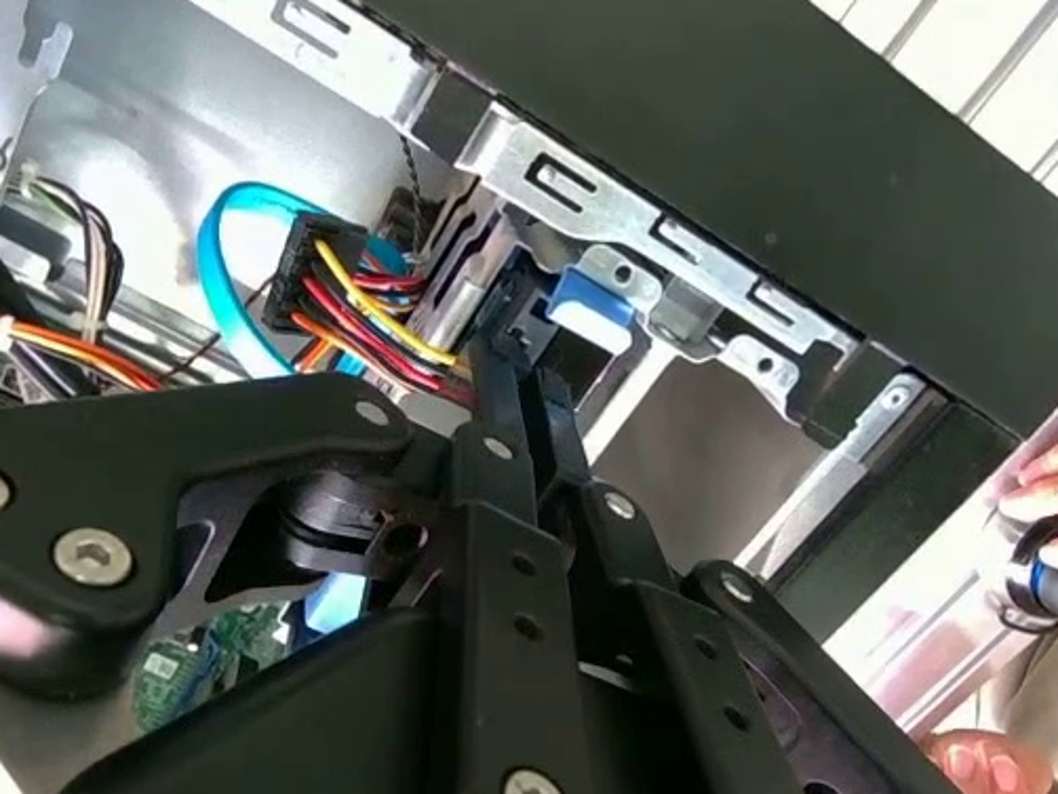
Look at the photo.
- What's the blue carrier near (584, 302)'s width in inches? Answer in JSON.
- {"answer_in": 0.4}
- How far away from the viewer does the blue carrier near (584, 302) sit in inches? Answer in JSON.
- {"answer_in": 6.1}
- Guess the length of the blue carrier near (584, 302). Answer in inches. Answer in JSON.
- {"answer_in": 0.6}
